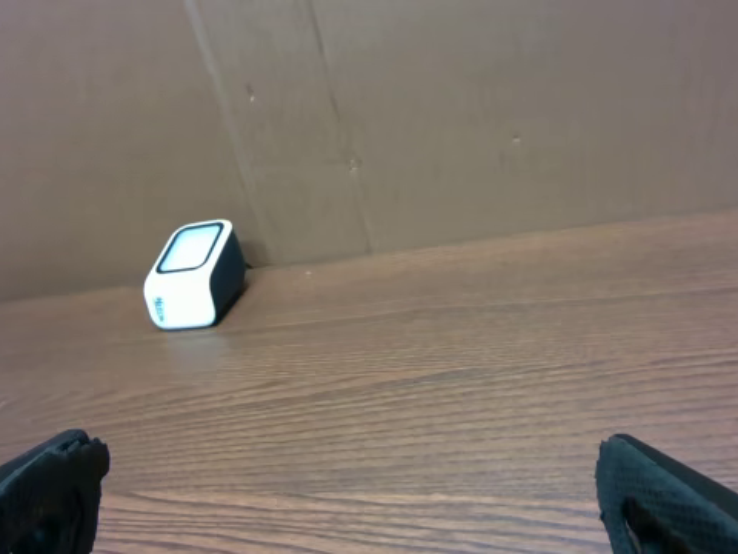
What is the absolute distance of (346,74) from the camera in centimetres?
56.4

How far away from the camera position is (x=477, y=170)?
23.11 inches

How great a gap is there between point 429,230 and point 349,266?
111 millimetres

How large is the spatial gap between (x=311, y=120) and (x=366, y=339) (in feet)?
0.925

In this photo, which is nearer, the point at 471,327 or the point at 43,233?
the point at 471,327

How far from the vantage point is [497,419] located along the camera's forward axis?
347 millimetres

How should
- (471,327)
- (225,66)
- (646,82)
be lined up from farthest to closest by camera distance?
(225,66), (646,82), (471,327)

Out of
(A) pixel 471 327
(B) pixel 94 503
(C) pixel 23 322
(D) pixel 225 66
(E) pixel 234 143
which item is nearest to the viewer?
(B) pixel 94 503

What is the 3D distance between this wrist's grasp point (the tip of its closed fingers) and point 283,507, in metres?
0.258

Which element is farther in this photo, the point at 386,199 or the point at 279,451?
the point at 386,199

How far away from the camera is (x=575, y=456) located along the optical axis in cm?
30.6

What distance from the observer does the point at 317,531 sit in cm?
29.9

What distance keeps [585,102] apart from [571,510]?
0.422 metres

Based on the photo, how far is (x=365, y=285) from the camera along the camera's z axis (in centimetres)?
58.2

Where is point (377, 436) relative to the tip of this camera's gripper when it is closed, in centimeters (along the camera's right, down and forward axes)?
(0.8, 8.0, 26.4)

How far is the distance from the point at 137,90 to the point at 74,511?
654 millimetres

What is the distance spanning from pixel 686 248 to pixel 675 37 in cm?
20.7

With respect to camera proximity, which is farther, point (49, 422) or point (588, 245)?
point (588, 245)

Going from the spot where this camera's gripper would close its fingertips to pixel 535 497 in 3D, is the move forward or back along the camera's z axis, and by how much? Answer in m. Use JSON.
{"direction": "forward", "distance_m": 0.192}

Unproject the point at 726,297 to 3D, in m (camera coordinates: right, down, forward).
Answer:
(0.293, 0.017, 0.411)

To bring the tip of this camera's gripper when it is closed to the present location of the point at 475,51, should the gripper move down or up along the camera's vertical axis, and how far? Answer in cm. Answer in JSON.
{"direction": "up", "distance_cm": 27.4}

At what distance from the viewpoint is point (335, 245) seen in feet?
2.193

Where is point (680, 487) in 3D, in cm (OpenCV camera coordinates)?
(4.6, 3.1, 7.4)

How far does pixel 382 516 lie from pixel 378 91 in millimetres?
444

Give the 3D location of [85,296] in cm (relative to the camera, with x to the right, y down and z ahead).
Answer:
(-44.1, 3.0, 76.3)

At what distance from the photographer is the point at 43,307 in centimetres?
76.4

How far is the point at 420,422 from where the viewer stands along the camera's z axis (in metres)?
0.362
